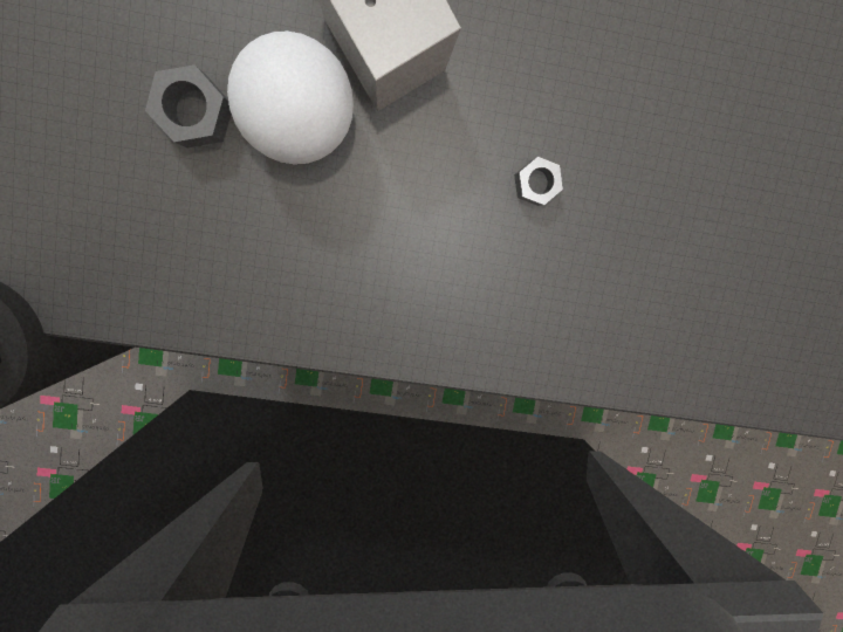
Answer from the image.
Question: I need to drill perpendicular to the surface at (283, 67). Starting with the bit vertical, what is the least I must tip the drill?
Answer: 13 degrees.

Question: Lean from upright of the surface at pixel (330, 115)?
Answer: 39 degrees.

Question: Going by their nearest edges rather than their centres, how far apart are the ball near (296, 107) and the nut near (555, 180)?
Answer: 0.107 m.

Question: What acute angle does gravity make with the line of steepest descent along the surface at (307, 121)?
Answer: 53 degrees.

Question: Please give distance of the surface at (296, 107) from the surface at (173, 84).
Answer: 0.092 m.

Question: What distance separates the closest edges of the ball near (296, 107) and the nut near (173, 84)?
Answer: 0.010 m.

